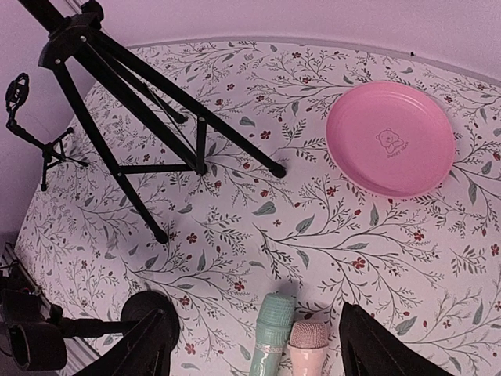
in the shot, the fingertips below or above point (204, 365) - above
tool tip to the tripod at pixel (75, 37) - 0.241 metres
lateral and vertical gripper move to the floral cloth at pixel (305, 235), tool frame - right by 0.072 metres, down by 0.120 metres
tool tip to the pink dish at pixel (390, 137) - 0.357 metres
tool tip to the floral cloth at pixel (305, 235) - 0.265 metres
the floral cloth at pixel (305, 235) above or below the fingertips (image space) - above
